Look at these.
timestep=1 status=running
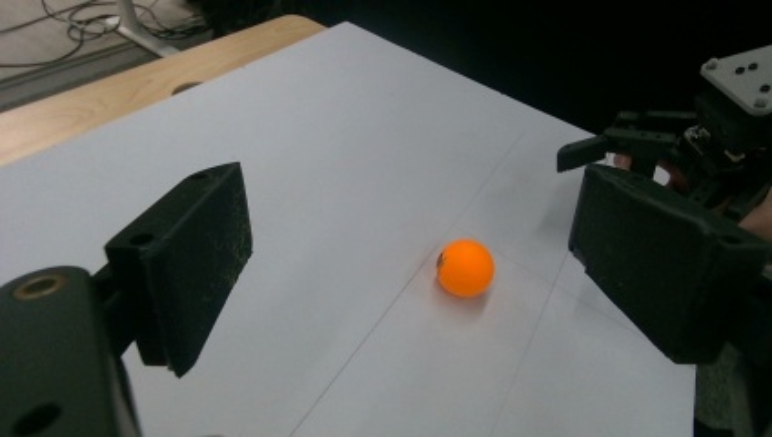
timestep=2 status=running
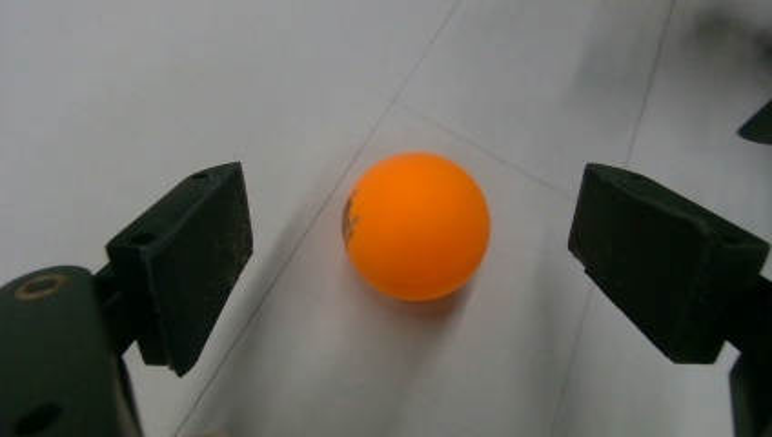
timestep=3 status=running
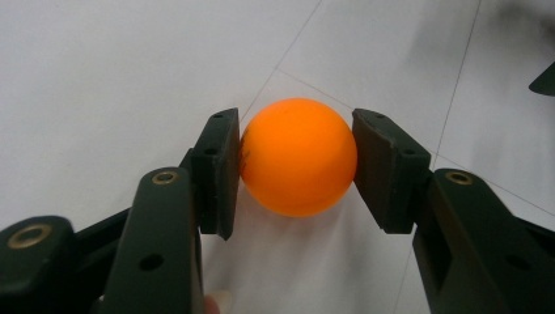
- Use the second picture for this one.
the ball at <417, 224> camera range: 9.1 centimetres
